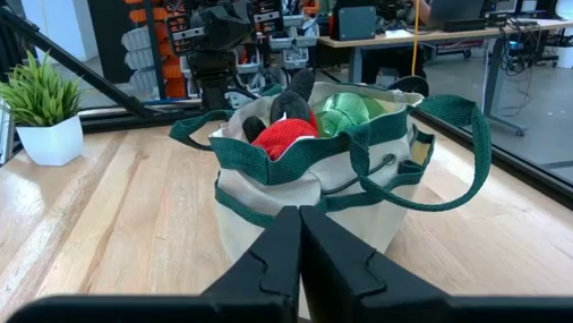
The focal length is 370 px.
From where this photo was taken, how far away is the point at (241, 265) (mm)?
roughly 68 mm

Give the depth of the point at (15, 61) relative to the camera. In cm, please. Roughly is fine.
roughly 60 cm

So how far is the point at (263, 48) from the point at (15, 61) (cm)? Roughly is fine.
roughly 191 cm

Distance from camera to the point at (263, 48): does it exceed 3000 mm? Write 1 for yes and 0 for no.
0

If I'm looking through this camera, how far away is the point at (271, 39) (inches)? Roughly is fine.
roughly 92 in

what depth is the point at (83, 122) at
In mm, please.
roughly 692 mm

